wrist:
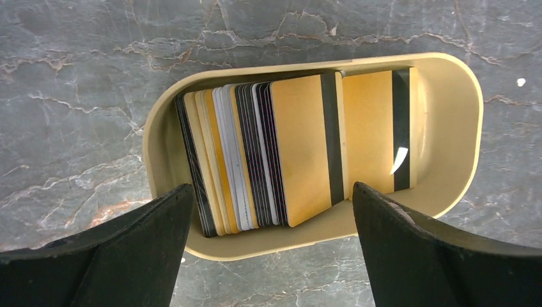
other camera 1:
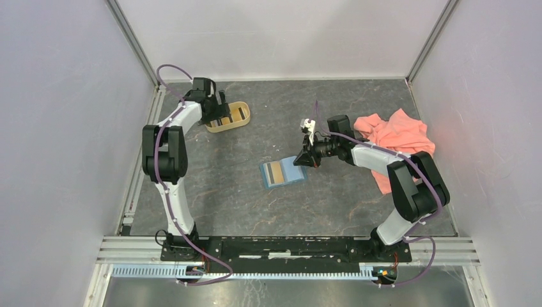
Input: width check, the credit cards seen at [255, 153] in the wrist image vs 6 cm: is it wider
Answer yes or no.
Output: yes
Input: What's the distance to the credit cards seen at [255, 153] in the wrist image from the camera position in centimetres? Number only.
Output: 15.7
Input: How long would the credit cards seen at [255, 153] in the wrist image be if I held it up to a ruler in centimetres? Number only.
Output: 14.8
